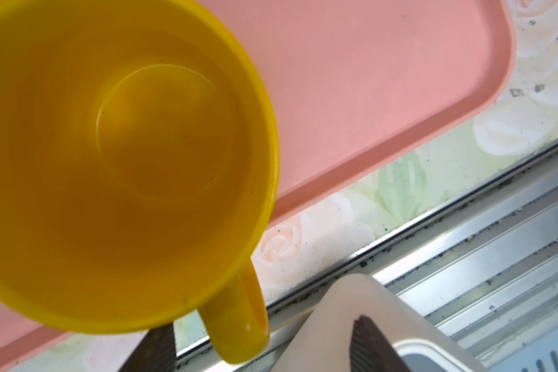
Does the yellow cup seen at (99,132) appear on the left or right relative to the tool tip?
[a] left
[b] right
[a]

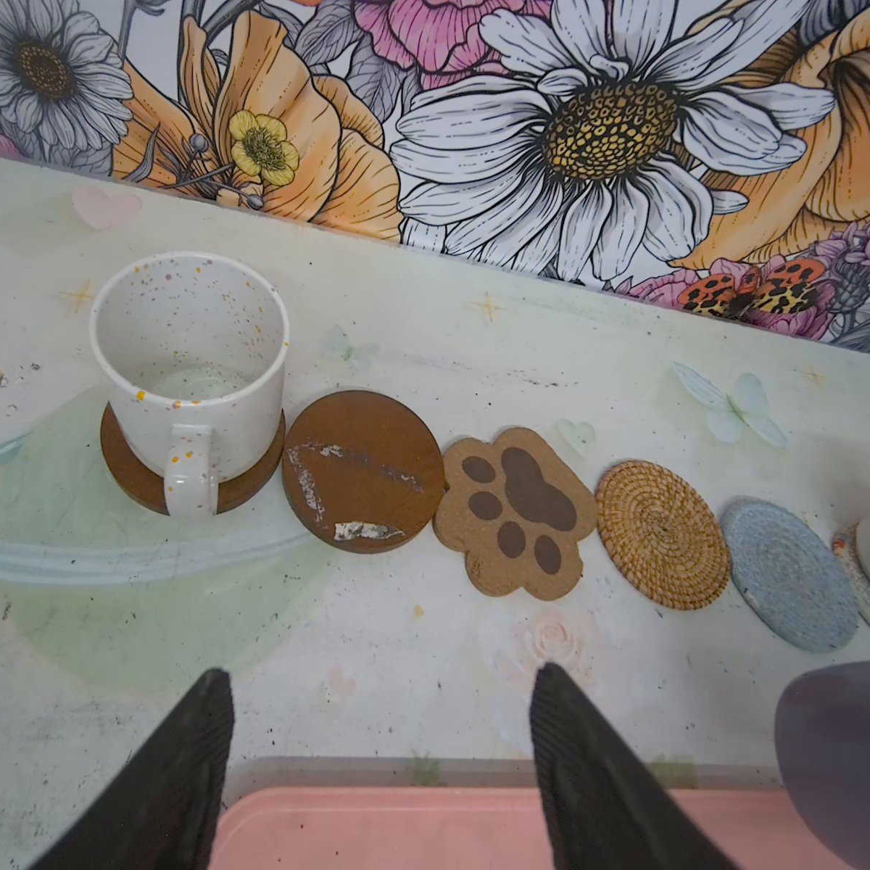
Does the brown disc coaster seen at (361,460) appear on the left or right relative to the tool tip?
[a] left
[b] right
[a]

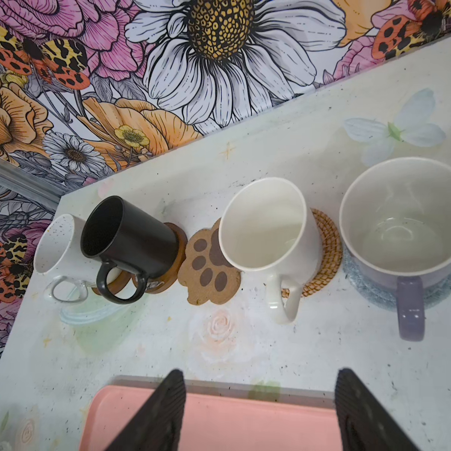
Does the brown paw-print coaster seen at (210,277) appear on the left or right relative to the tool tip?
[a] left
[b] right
[a]

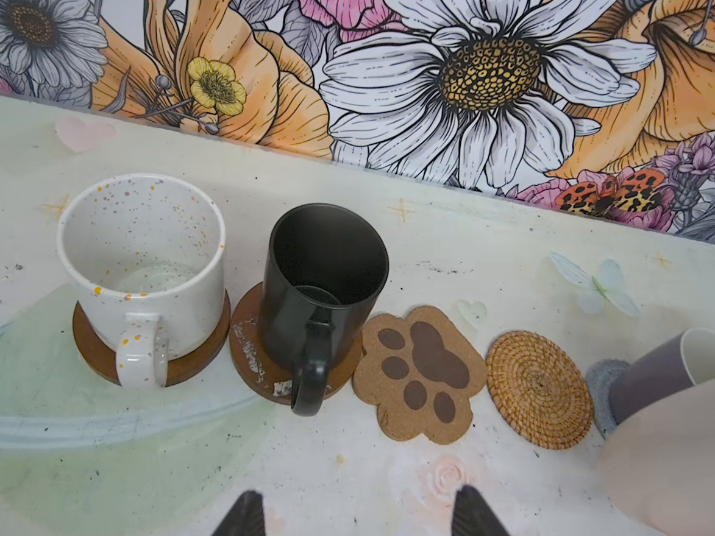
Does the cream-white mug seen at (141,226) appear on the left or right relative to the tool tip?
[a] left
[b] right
[a]

